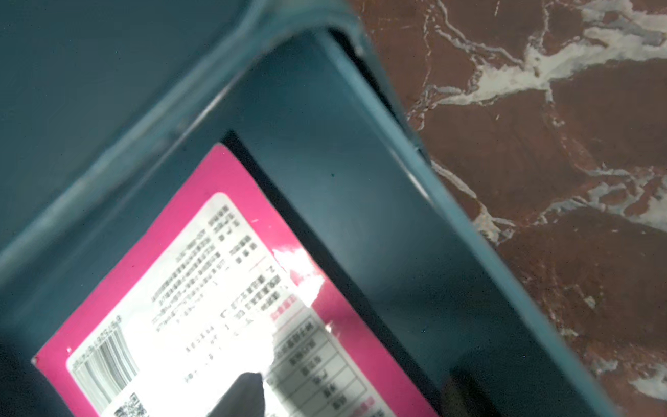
- Which is farther out, point (234, 368) or point (591, 282)?
= point (591, 282)
- Give the range difference of point (520, 128) relative to point (179, 397). Measure in mm. Number only.
= 29
- How far off is point (434, 35) from whoever took this picture in mm? Number only.
= 170
- Where along the depth axis is point (581, 315), counting from the camera in mm? Number only.
= 148
